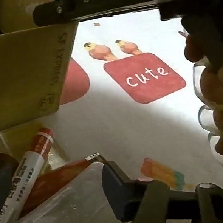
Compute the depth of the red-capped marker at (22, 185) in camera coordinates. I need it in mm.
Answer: 187 mm
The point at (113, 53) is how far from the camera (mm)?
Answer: 379 mm
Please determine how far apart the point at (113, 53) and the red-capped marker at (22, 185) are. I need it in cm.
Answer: 24.1 cm
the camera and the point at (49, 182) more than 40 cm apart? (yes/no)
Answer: No
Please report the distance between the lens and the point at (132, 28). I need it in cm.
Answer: 44.5 cm
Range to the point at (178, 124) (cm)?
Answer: 31.1 cm
